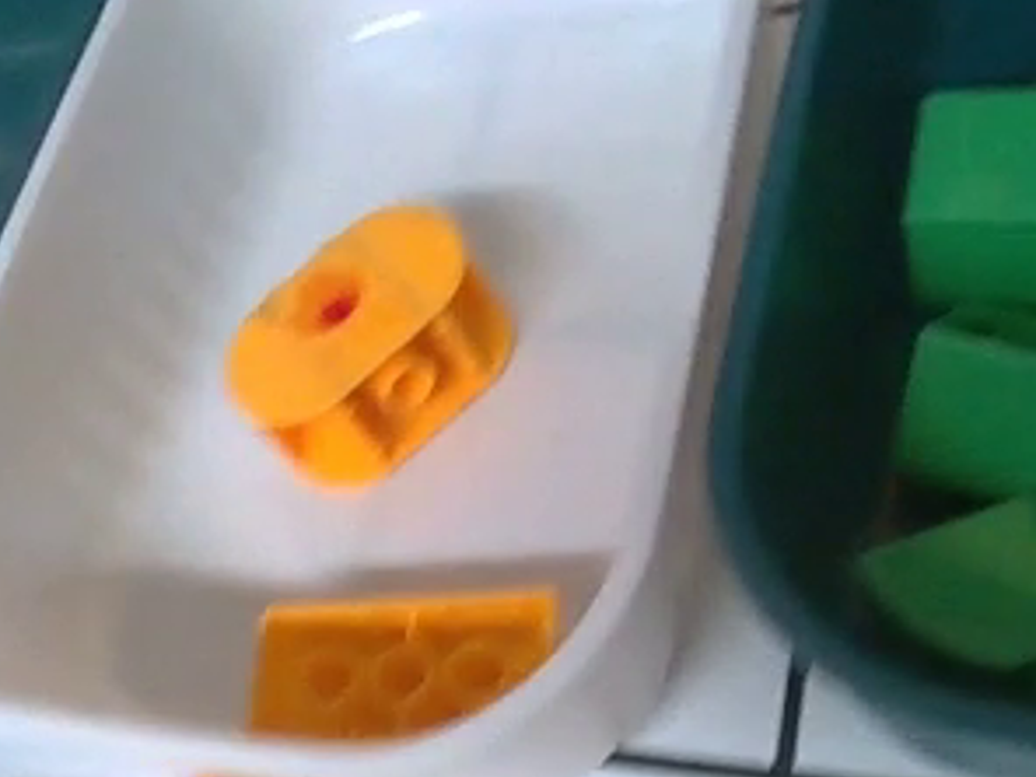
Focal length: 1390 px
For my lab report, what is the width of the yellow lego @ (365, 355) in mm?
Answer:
59
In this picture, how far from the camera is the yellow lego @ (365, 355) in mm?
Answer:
301
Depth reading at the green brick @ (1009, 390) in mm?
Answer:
251
